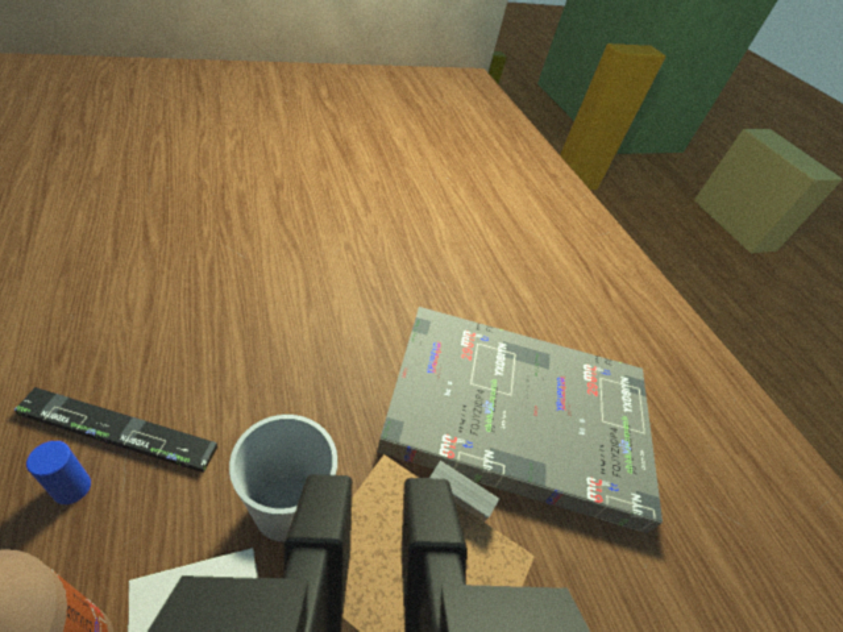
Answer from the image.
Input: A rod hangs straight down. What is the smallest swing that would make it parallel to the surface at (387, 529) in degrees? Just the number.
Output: 90
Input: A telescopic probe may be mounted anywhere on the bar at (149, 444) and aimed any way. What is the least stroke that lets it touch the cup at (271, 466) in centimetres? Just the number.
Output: 4.7
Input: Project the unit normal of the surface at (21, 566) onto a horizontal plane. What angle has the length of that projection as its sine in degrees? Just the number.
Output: 55
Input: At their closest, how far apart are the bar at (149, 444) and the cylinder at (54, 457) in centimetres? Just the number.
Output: 2.7
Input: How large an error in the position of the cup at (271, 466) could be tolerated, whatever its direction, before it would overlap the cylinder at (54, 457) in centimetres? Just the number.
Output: 11.7
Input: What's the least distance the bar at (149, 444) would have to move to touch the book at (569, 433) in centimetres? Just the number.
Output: 13.2
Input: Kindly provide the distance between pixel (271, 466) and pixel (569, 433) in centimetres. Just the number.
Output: 25.4
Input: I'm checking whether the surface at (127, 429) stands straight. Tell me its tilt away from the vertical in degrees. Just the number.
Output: 90
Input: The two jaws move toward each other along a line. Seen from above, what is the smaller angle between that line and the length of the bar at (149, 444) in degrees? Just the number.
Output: 13
